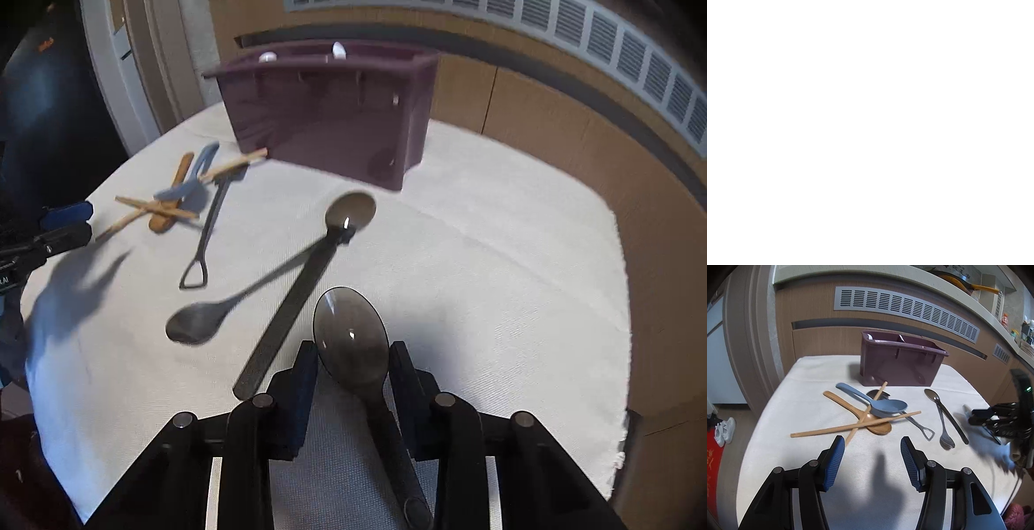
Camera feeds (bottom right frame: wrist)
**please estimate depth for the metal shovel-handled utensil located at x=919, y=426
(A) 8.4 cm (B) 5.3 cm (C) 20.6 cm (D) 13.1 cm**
(C)

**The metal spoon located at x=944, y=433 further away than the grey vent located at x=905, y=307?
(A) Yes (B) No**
(B)

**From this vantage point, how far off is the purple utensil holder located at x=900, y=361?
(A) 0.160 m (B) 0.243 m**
(B)

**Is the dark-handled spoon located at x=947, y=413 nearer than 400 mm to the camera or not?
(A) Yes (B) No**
(A)

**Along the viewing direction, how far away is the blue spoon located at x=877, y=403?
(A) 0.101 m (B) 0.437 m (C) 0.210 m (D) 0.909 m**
(C)

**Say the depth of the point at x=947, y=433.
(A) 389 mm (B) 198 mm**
(B)

